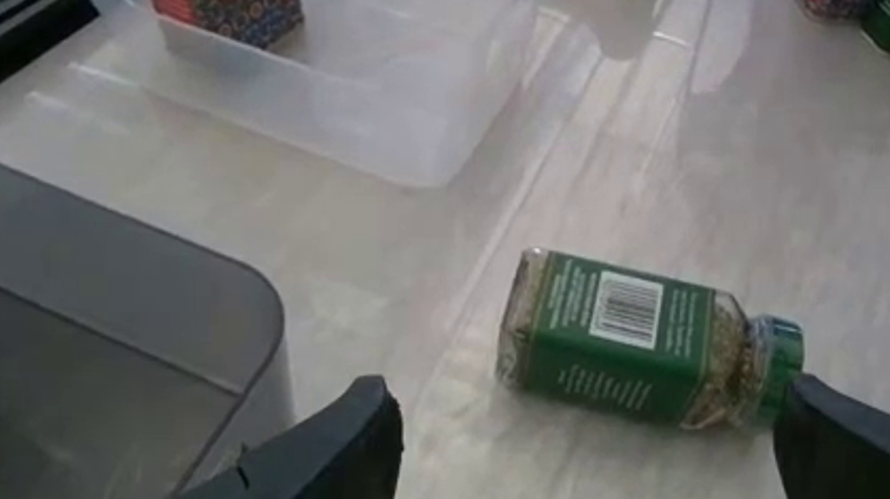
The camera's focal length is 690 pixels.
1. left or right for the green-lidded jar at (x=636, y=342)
Right.
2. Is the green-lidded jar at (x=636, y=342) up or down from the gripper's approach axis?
Down.
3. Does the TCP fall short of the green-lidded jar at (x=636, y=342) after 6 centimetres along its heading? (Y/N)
Y.
